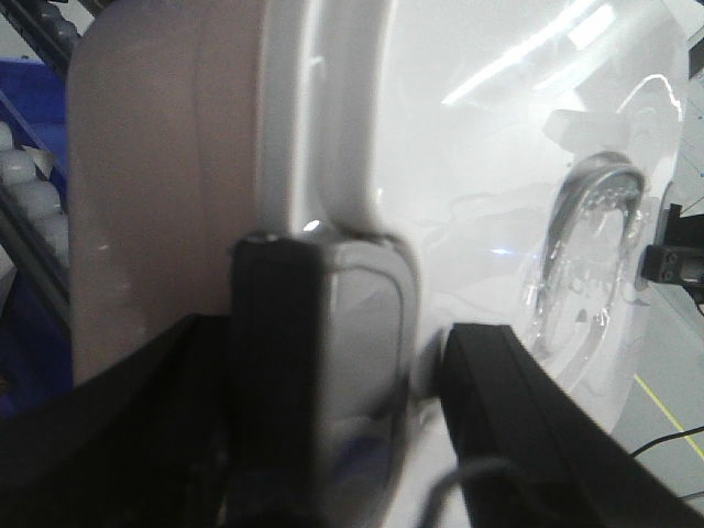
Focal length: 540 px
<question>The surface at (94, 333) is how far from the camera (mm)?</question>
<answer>I'd estimate 128 mm.</answer>
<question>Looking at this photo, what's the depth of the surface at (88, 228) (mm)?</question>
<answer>The surface at (88, 228) sits about 120 mm away.</answer>
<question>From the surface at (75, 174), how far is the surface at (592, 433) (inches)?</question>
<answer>4.4 in</answer>
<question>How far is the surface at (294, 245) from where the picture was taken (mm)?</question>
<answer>About 82 mm from the camera.</answer>
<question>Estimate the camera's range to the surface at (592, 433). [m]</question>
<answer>Somewhere near 0.076 m.</answer>
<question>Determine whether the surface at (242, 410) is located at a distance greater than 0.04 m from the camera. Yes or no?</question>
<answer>yes</answer>
